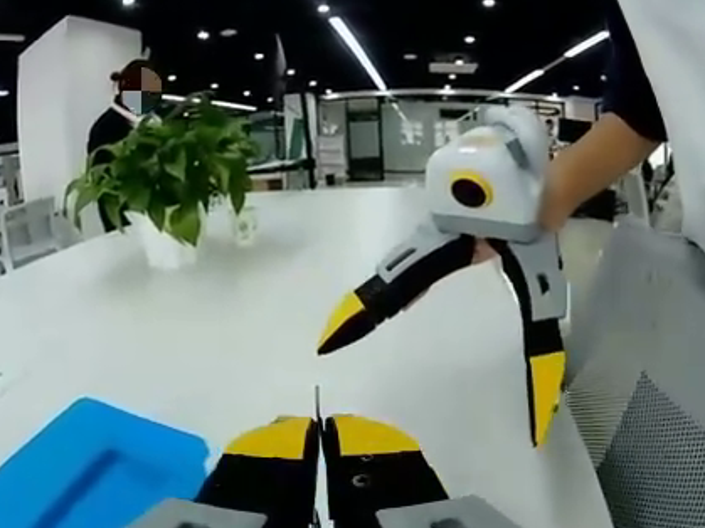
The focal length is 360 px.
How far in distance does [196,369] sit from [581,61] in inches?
258.67

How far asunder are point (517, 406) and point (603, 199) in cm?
553.3

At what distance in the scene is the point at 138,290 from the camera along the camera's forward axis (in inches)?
21.00

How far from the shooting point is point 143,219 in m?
0.595

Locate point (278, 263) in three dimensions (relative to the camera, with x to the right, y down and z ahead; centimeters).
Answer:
(-13.9, -0.2, 65.7)

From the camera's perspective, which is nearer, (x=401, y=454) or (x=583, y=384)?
(x=401, y=454)

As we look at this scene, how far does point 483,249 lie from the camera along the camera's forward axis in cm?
25.1

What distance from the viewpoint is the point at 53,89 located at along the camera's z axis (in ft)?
6.424

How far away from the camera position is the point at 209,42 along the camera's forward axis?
3.615m

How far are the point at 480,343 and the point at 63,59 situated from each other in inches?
136.79

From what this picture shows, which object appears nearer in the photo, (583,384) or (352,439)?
(352,439)

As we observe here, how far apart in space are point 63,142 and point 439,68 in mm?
5246

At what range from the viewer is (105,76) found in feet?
7.761

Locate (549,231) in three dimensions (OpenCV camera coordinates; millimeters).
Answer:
(138, -22, 221)

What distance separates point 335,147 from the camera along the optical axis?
18.293 ft

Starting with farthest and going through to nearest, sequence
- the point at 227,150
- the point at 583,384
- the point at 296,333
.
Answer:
1. the point at 227,150
2. the point at 296,333
3. the point at 583,384

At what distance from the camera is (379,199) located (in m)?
1.369

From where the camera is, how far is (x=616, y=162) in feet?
0.736

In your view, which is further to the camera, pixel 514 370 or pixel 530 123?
pixel 514 370

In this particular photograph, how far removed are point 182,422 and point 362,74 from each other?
588.5cm

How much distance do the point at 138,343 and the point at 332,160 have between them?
18.213 feet

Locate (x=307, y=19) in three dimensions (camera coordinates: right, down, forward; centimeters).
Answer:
(-48.0, -296.0, 353.3)

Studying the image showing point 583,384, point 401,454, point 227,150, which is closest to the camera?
point 401,454
